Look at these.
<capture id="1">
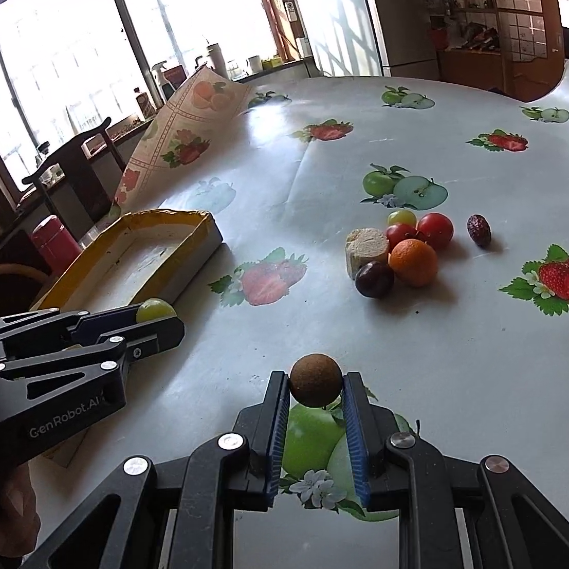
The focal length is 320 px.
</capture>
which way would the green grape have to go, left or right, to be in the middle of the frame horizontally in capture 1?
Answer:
Left
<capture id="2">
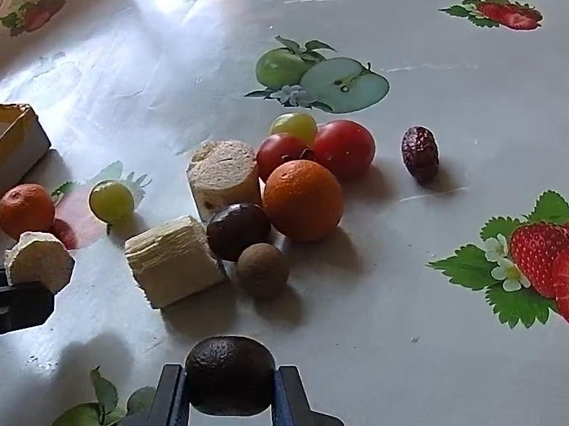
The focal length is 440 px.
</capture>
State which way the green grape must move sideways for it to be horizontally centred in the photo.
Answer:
Right
